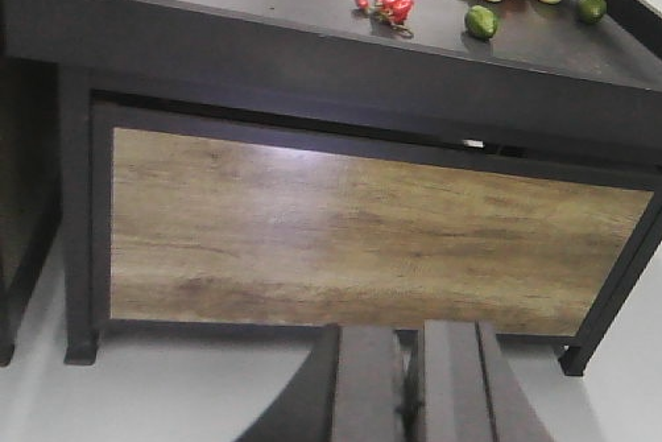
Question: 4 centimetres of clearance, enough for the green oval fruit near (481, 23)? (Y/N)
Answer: N

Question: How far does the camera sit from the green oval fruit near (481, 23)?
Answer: 1160 millimetres

